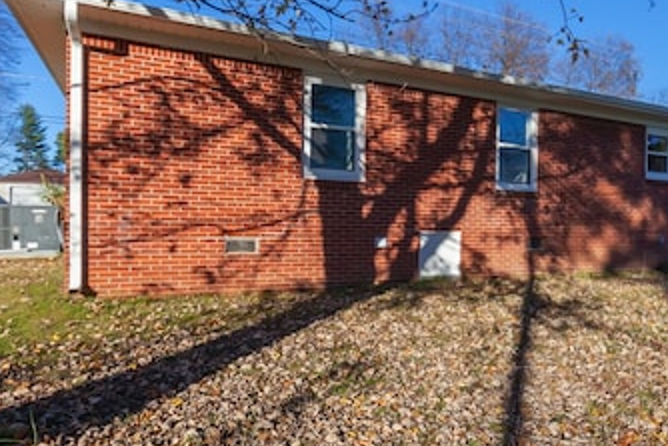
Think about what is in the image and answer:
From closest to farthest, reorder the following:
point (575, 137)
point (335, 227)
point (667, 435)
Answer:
point (667, 435) → point (335, 227) → point (575, 137)

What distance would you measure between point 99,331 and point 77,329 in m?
0.24

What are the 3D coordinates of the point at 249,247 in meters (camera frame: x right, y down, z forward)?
(-1.11, 0.34, 8.34)

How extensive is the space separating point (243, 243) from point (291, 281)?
2.80 ft

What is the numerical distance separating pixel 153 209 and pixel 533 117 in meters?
6.50

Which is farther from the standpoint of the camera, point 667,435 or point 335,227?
point 335,227

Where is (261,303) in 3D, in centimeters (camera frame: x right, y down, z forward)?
(-89, 104, 779)

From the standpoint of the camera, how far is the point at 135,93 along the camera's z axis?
7.89 meters

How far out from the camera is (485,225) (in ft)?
32.0

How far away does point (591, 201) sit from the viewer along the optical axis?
35.1 feet

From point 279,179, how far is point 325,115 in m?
1.23

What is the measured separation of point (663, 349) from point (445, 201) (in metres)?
4.54

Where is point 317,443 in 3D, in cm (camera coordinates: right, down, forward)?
(-10, 148, 395)

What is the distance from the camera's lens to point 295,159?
861cm

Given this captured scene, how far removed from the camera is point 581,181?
34.9 ft

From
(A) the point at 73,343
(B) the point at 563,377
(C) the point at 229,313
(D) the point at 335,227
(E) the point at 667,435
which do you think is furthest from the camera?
(D) the point at 335,227

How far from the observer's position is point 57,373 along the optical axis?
17.4 ft

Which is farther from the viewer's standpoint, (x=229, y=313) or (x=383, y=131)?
(x=383, y=131)

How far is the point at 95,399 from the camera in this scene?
4.71m

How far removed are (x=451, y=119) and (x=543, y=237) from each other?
9.04 feet

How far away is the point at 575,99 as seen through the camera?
10201 mm

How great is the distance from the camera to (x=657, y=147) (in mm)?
11685

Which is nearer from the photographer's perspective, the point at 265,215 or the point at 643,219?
the point at 265,215
